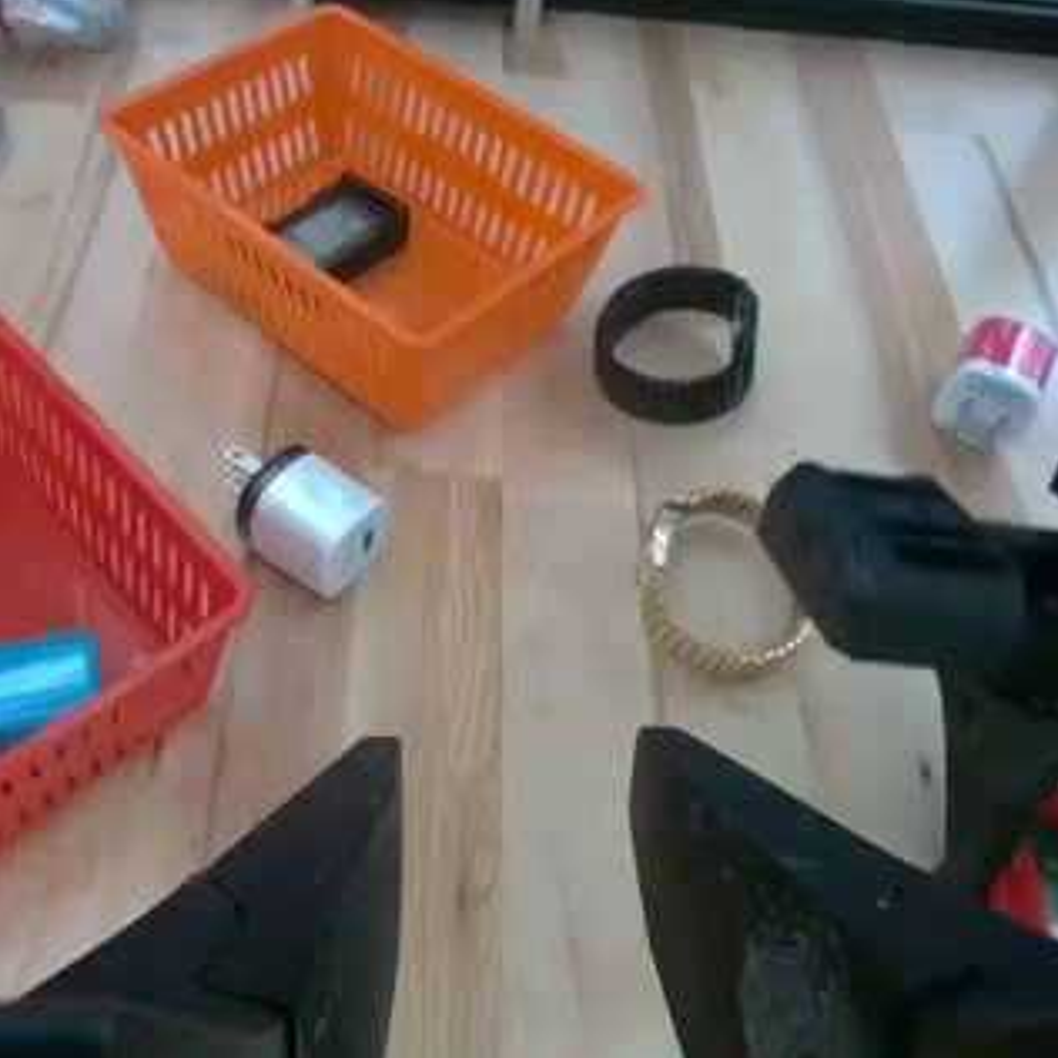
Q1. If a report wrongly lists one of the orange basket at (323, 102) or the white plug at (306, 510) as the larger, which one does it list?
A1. the white plug

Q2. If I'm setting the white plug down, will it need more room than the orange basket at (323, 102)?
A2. no

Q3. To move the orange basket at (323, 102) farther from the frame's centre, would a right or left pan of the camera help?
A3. right

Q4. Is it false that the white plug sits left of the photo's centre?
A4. no

